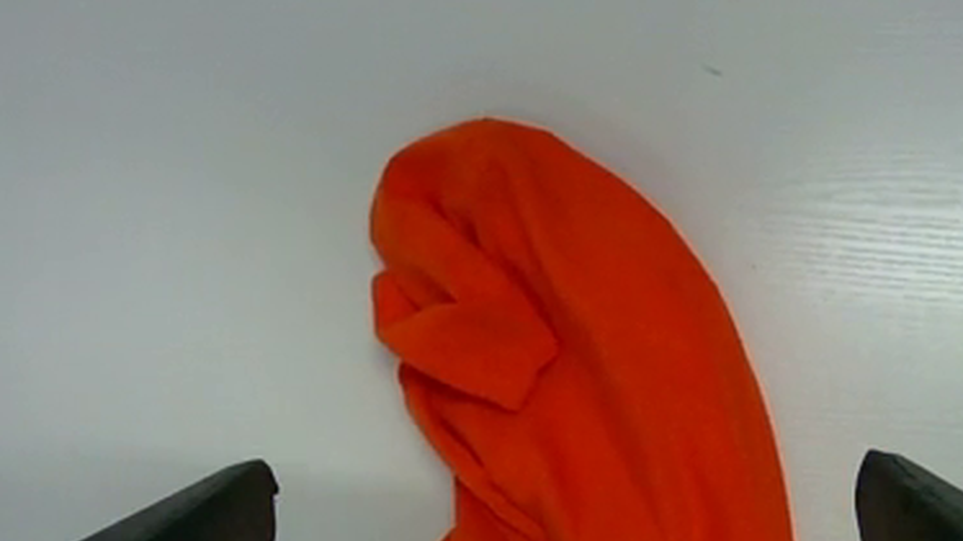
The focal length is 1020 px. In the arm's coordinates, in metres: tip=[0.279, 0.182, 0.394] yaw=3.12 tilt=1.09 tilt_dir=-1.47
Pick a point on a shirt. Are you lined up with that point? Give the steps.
Shirt: at (596, 498)
Where the gripper would land if lowered vertically: (752, 533)
Offset right in the image ≈ -0.071 m
Offset up in the image ≈ 0.017 m
Image right, in the arm's axes = (cos(yaw), sin(yaw)) = (cos(3.12), sin(3.12)) = (-1.000, 0.022)
Image up, in the arm's axes = (-sin(yaw), cos(yaw)) = (-0.022, -1.000)
Move = offset right × image right + offset up × image up = -0.071 × (-1.000, 0.022) + 0.017 × (-0.022, -1.000) = (0.071, -0.019) m
Target = tip + move = (0.279, 0.182) + (0.071, -0.019) = (0.350, 0.163) m
Length of the move = √(0.071² + (-0.019)²) = 0.073 m
Lined up (within 0.02 m)? 0.073 ≥ 0.02, so no
